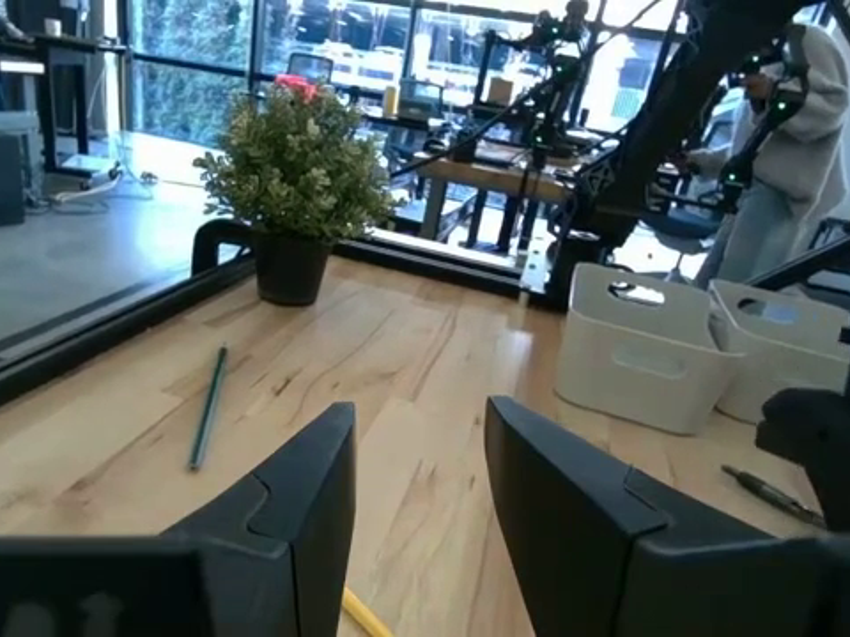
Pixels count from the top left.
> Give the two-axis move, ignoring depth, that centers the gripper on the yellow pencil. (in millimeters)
left: 12, then down: 171
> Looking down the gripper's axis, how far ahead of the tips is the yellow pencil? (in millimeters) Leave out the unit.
117
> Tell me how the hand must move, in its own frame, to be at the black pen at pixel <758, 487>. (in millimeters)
right: 279, then down: 201, then forward: 257
